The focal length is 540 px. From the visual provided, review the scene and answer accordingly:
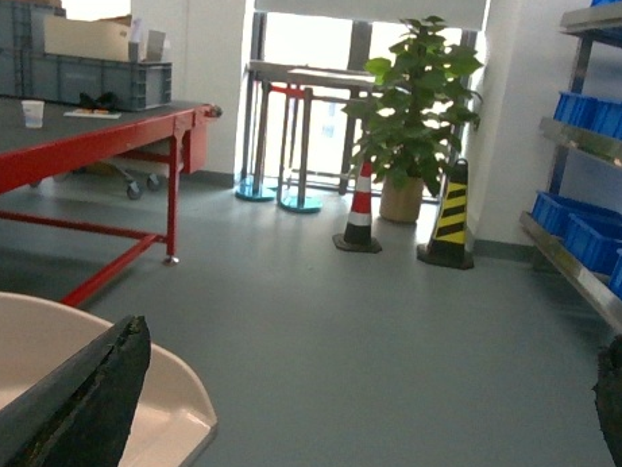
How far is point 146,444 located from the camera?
10.57 inches

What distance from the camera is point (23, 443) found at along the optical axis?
6.8cm

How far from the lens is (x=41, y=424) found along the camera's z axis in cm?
7.1

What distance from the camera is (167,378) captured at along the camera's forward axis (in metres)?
0.285

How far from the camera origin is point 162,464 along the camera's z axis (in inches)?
9.97

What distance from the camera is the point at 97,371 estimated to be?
0.081m

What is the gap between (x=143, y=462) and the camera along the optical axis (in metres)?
0.253

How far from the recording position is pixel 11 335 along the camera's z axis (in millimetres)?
292

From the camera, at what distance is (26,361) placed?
0.959 ft
